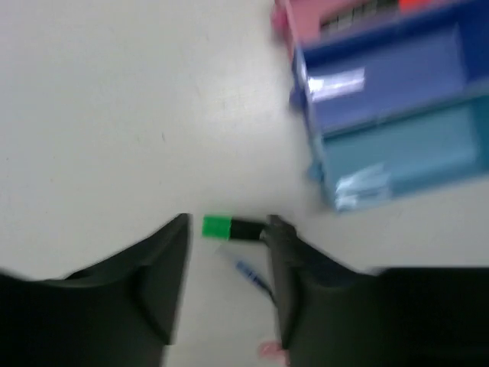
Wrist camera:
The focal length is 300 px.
fingertips to the pink capsule near 269,351 under 60 cm? True or false?
=> true
fingertips to the green-capped highlighter near 218,226 under 40 cm? True or false?
=> true
fingertips to the blue pen near 252,272 under 36 cm? True or false?
=> true
